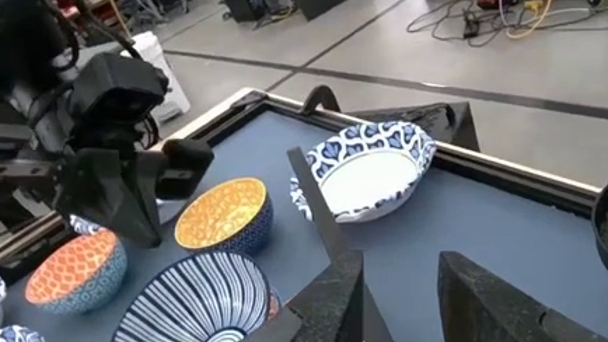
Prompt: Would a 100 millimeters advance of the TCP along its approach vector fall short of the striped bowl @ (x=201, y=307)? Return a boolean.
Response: true

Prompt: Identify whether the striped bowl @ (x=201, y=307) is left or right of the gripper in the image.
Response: left

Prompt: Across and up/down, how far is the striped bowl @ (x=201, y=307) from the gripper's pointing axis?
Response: left 137 millimeters / down 156 millimeters

